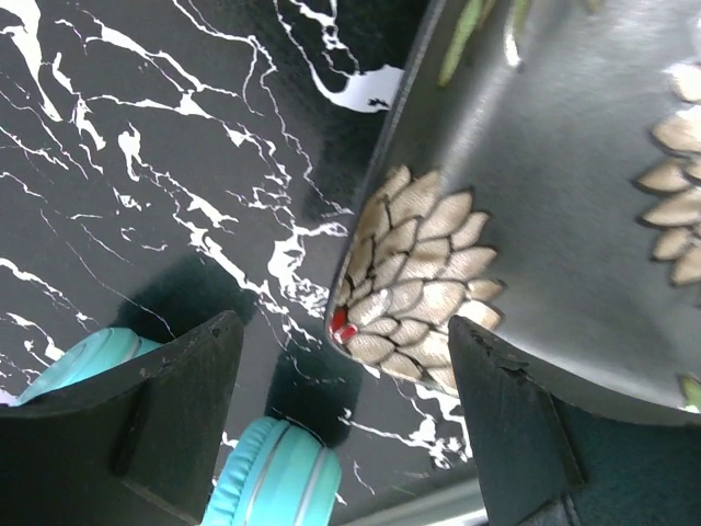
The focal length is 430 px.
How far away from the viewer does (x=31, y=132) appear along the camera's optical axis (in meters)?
0.179

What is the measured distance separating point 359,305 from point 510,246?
59mm

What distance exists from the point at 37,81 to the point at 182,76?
2.49 inches

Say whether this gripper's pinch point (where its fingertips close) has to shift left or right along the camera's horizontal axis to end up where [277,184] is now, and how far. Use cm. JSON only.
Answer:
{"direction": "left", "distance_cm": 2.8}

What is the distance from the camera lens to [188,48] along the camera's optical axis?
0.149m

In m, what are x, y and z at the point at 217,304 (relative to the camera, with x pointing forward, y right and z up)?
(0.210, -0.066, -0.018)

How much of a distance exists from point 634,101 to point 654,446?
0.113m

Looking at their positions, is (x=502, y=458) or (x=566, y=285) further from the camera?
(x=566, y=285)

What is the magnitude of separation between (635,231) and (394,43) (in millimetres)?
103

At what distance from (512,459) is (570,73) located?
10.6 centimetres

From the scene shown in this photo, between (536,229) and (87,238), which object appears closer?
(536,229)

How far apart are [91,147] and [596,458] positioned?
20.1 cm

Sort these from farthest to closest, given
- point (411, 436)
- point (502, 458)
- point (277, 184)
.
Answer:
1. point (411, 436)
2. point (277, 184)
3. point (502, 458)

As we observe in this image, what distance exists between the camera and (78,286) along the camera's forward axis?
0.730 feet

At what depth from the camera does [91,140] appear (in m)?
0.176

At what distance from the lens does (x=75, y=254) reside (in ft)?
0.693

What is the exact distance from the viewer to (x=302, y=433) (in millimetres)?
222

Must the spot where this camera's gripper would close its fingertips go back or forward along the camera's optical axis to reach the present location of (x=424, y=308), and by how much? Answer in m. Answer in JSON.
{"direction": "forward", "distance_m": 0.019}

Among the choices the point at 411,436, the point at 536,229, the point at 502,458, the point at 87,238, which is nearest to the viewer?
the point at 502,458

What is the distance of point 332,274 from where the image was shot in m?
0.187

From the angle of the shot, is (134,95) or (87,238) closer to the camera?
(134,95)

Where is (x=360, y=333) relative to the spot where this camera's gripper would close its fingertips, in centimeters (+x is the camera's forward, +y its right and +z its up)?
(1.8, 0.5, -0.7)

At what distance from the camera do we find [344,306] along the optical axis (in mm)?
159

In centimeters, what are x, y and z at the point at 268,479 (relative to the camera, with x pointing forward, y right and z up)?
(19.0, -3.7, -9.5)

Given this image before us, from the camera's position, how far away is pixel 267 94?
0.152 metres

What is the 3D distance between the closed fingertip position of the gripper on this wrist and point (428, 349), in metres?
0.043

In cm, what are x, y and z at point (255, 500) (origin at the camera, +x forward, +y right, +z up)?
(18.4, -4.2, -10.2)
